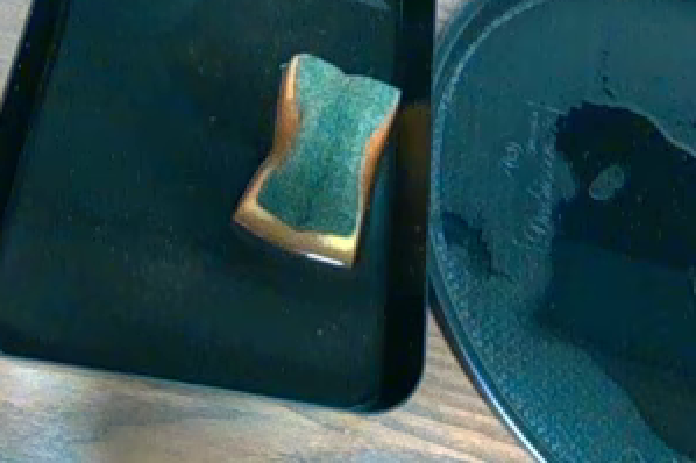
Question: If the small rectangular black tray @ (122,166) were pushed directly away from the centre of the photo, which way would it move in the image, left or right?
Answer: Left

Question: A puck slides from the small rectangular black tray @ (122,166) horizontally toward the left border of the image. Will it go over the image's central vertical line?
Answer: No

